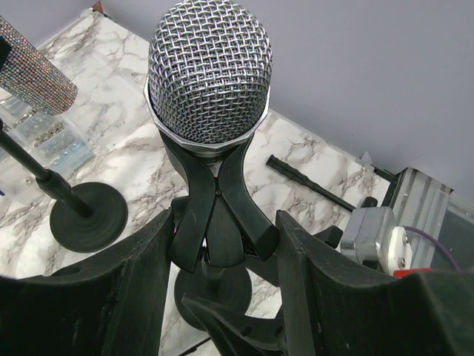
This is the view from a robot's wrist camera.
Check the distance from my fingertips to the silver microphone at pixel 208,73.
About 8 centimeters from the silver microphone at pixel 208,73.
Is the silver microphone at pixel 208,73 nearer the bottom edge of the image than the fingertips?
No.
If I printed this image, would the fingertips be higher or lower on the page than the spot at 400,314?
In the image, the fingertips appear higher than the spot at 400,314.
